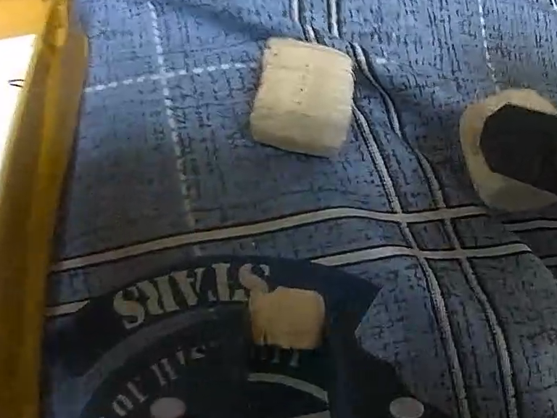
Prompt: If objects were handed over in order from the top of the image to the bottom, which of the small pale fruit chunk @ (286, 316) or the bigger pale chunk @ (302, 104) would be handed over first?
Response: The bigger pale chunk

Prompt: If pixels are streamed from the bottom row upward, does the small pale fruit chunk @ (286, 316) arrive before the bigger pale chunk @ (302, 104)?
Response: Yes

